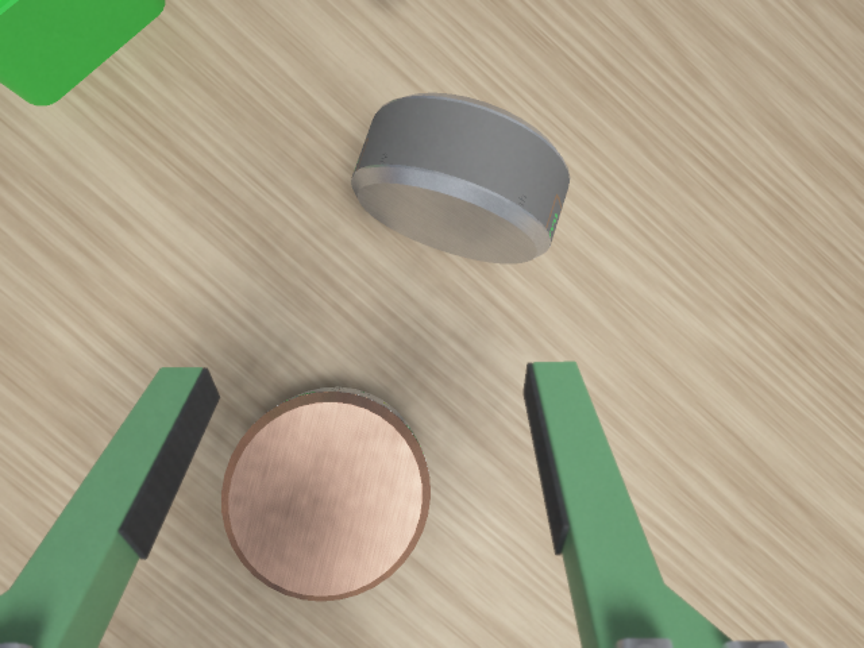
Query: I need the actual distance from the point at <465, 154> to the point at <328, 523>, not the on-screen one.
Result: 15.0 centimetres
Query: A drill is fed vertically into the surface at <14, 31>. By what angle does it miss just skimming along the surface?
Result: 0°
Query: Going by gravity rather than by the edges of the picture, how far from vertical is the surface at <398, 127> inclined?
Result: 48°
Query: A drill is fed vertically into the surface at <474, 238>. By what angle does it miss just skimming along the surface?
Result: 0°
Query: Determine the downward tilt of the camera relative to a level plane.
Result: 83°
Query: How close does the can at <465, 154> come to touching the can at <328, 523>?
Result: 7.7 centimetres
